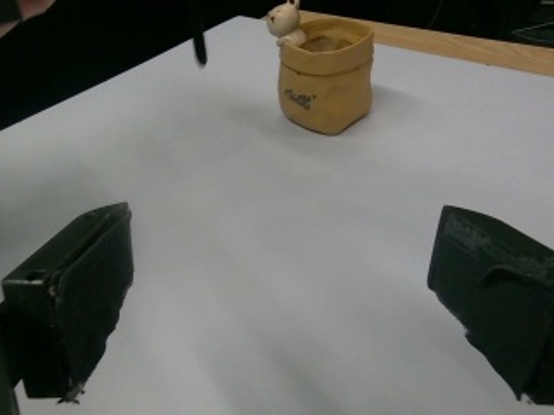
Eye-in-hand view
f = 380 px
Distance of the yellow pot near (324, 73) from the lens? Roughly is fine.
about 12 in
Please report the distance between the lens and the surface at (104, 59). Roughly is fine.
about 24 in
What's the depth to the surface at (352, 253)? Roughly is fine.
about 10 in
Can you tell me whether the surface at (14, 213) or the surface at (456, 372) is closer to the camera?
the surface at (456, 372)
